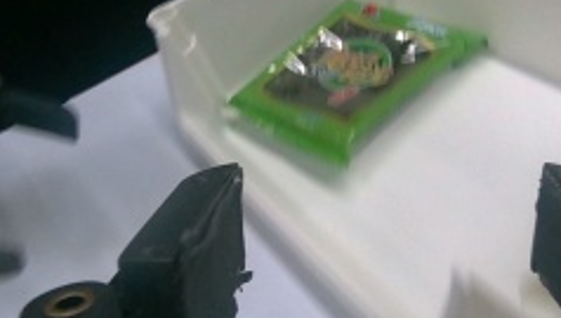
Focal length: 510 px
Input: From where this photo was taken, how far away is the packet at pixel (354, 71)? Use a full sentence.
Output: From the viewpoint of this photo, the packet at pixel (354, 71) is 13 inches away.
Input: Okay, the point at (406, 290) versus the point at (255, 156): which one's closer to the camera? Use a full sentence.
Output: In the depth comparison of the point at (406, 290) and the point at (255, 156), the closer one is the point at (406, 290).
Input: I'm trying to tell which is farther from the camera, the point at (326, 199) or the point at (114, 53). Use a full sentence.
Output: Given the point at (326, 199) and the point at (114, 53), the farther one from the lens is the point at (114, 53).
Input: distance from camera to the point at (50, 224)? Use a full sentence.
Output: The distance between the lens and the point at (50, 224) is 13 inches.
